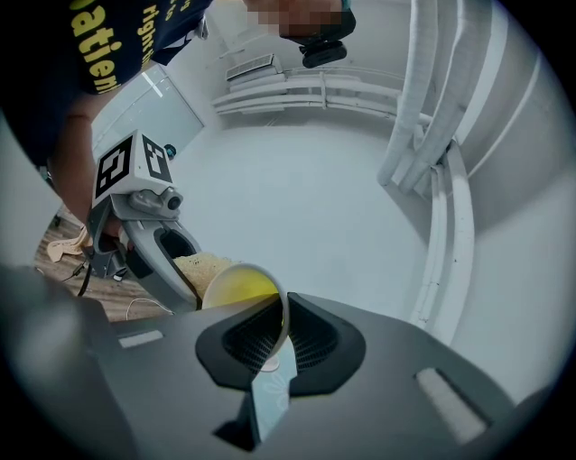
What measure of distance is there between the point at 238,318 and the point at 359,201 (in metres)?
1.113

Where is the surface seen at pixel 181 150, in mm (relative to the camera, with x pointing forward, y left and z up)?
(1570, 1642, 1222)

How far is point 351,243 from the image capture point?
902 mm

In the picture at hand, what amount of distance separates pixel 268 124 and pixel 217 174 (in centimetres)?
99.8

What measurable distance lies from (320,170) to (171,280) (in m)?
1.265

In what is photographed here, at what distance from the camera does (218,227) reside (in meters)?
1.229

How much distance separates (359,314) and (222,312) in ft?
0.265

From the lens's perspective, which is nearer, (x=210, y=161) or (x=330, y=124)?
(x=330, y=124)

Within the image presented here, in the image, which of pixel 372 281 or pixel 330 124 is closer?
pixel 372 281

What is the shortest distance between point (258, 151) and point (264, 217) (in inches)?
34.38

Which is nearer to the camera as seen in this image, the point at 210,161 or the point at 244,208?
the point at 244,208

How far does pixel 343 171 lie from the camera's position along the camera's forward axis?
3.564 ft

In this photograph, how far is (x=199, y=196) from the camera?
145.5 centimetres

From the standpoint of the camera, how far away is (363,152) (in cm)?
109.4

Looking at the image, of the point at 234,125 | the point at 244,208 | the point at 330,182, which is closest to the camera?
the point at 330,182

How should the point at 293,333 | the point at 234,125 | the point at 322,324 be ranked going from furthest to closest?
the point at 234,125 > the point at 293,333 > the point at 322,324

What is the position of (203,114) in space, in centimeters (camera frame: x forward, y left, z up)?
(146.8, 128.1, 176.1)

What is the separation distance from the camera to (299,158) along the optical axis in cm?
124.9

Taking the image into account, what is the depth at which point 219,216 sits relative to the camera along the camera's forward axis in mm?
1262

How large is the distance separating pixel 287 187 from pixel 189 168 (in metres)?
1.692

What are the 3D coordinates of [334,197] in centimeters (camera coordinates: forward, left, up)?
(103.7, -37.1, 25.5)

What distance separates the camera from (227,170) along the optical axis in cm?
144.9

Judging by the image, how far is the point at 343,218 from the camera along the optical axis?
3.186ft
